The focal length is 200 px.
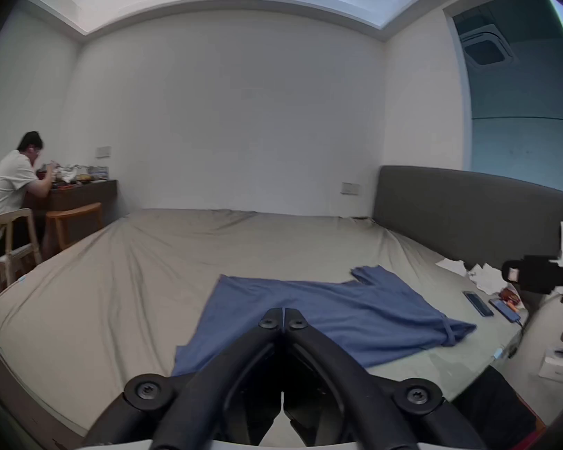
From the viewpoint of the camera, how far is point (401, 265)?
0.773m

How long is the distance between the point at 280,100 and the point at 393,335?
1569 mm

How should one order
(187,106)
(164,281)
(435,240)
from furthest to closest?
(187,106) → (435,240) → (164,281)

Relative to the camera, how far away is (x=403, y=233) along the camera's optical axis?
48.92 inches

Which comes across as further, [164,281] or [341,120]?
[341,120]

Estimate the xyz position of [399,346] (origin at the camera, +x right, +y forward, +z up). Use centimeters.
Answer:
(26.5, 33.8, -27.8)

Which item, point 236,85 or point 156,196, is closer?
point 236,85

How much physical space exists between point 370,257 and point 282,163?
964mm

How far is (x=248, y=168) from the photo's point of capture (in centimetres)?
143.6

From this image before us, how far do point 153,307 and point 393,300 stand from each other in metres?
0.675

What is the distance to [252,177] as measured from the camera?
4.791ft

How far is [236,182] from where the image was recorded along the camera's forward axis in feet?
4.765

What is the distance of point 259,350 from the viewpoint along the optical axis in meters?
0.070

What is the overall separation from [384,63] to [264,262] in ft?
6.786

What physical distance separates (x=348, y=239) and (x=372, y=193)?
79.3cm

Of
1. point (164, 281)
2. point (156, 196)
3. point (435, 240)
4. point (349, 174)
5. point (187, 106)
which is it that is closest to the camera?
point (164, 281)

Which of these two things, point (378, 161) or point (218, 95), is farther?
point (378, 161)

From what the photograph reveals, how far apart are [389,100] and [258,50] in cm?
120.2

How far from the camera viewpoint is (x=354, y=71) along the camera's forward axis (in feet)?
4.290

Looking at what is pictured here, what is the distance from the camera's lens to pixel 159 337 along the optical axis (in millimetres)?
330

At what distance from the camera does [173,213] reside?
4.252ft

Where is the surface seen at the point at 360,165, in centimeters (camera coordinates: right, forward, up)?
(67.7, 155.7, 51.2)

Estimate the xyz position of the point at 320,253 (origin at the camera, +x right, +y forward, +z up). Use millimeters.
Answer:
(172, 868, -129)
